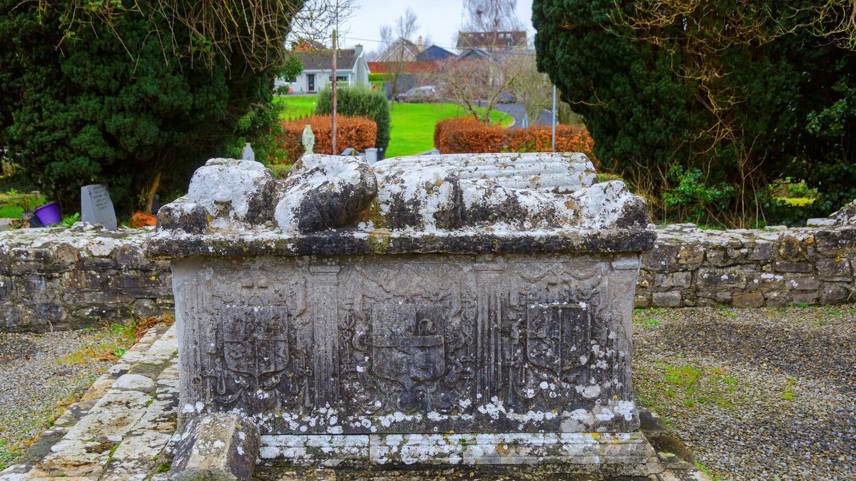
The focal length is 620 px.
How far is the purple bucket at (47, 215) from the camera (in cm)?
720.3
